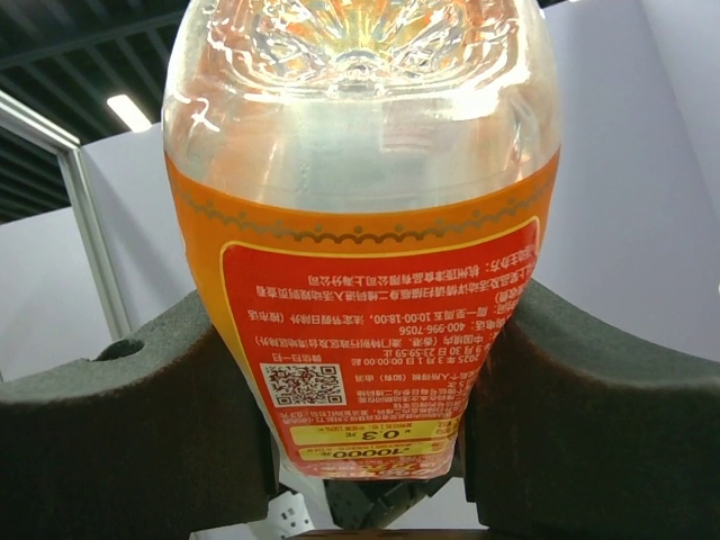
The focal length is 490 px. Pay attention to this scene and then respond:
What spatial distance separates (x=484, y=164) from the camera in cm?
6.6

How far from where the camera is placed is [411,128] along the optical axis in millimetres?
65

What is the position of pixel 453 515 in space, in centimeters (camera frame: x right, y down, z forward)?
(15.1, 39.6, 78.1)

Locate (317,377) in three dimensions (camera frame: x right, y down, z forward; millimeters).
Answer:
(-8, 19, 88)

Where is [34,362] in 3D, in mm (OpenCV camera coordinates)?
(-604, 172, 883)

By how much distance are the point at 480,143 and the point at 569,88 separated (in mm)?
887

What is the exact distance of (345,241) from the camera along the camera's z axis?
68 mm

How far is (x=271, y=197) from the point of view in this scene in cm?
6.6

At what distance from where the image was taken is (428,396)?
9.2cm

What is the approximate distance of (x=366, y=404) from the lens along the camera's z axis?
9.4cm

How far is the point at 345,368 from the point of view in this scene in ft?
0.282

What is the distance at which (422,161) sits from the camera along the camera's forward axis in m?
0.065

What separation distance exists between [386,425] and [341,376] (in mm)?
20

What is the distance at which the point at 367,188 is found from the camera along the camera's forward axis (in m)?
0.065
